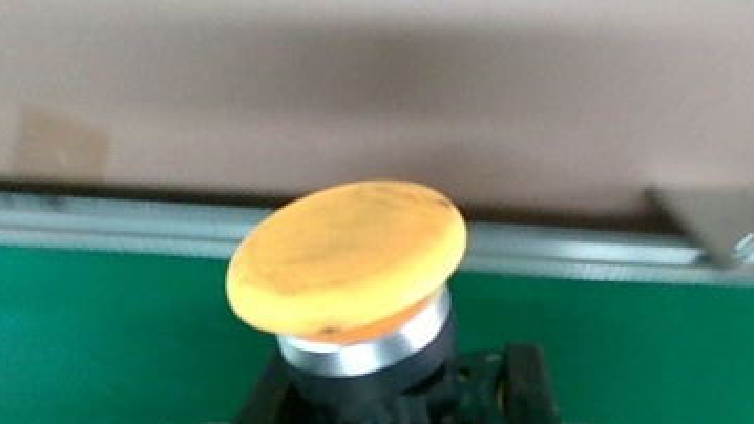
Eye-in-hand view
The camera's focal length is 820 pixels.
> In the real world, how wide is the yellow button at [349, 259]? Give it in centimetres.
about 3.9cm
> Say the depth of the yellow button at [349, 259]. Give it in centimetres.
about 13.0cm
